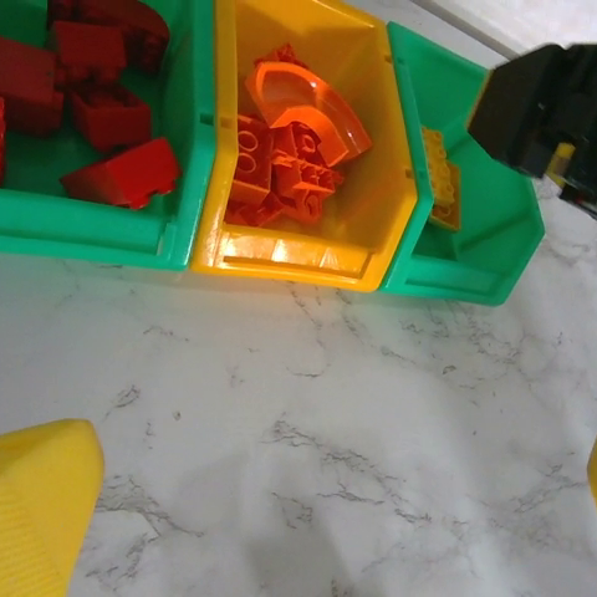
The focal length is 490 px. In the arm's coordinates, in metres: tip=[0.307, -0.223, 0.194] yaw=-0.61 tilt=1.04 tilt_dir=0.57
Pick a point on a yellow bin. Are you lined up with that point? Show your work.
Yellow bin: at (346, 251)
Going straight down, the gripper lands at: (142, 478)
Gap right in the image ≈ 0.085 m
Gap up in the image ≈ 0.129 m
Image right, in the arm's axes = (cos(yaw), sin(yaw)) = (cos(-0.61), sin(-0.61)) = (0.820, -0.573)
Image up, in the arm's axes = (-sin(yaw), cos(yaw)) = (0.573, 0.820)
Move = gap right · image right + gap up · image up = 0.085 · (0.820, -0.573) + 0.129 · (0.573, 0.820) = (0.144, 0.057) m
Goal = tip + move = (0.307, -0.223) + (0.144, 0.057) = (0.451, -0.166) m
Length of the move = √(0.144² + 0.057²) = 0.155 m
Lined up (within 0.02 m)? 0.155 ≥ 0.02, so no
